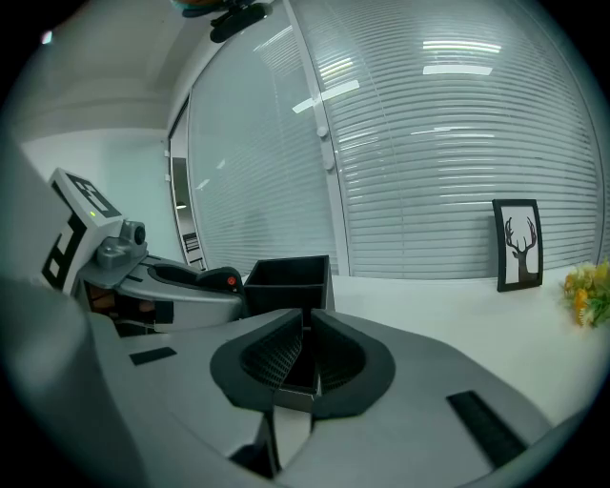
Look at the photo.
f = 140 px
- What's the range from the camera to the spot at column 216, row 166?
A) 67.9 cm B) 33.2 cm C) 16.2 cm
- A)
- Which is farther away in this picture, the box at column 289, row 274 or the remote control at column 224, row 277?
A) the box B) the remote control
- A)
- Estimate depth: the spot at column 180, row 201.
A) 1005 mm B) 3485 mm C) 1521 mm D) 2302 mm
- C)
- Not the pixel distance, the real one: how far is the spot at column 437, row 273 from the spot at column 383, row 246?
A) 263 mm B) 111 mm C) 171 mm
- C)
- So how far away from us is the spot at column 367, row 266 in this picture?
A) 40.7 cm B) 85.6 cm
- A)
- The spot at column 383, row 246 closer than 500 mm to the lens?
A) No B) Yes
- B)
